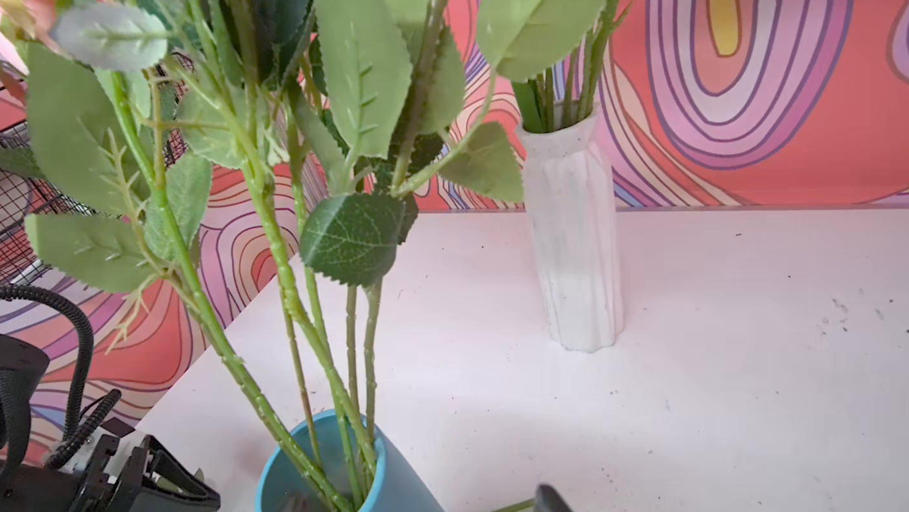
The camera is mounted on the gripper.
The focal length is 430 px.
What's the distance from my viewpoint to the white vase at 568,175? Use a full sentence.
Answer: In this image, the depth of the white vase at 568,175 is roughly 37.3 cm.
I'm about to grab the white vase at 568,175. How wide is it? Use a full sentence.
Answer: For the white vase at 568,175, the width is 7.6 cm.
